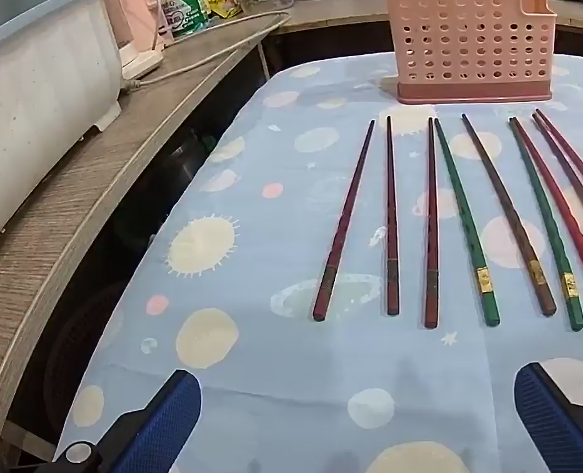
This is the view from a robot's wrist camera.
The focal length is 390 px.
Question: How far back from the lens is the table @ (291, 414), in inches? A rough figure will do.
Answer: roughly 8 inches

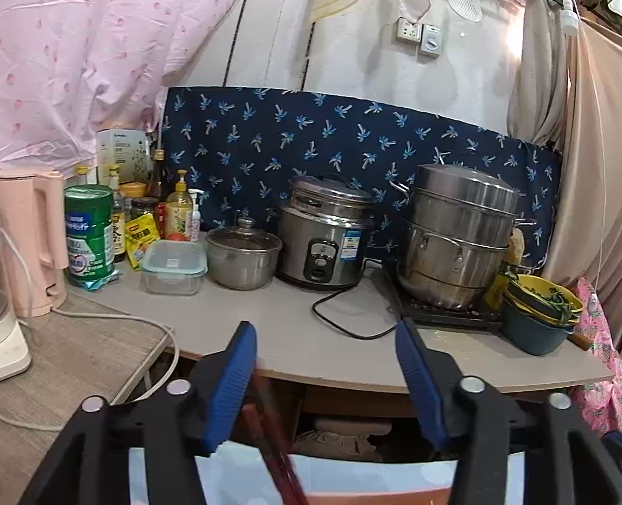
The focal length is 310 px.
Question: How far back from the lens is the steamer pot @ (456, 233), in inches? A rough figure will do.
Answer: roughly 25 inches

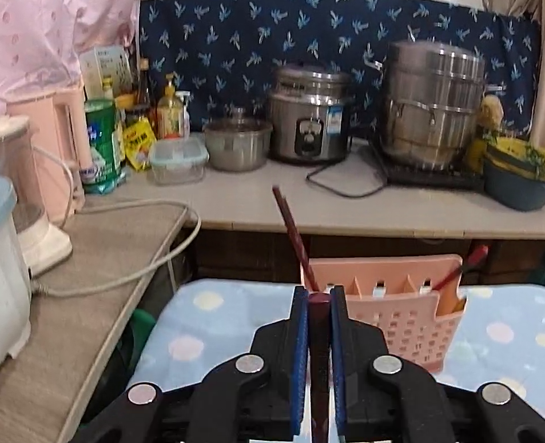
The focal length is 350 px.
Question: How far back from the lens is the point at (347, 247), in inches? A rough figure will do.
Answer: roughly 32 inches

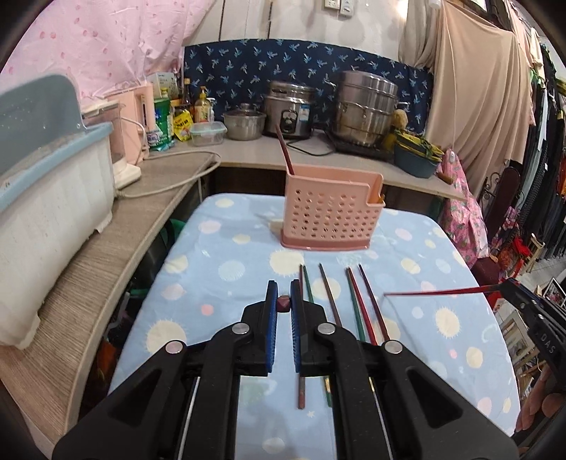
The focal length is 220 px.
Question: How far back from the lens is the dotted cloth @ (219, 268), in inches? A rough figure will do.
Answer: roughly 14 inches

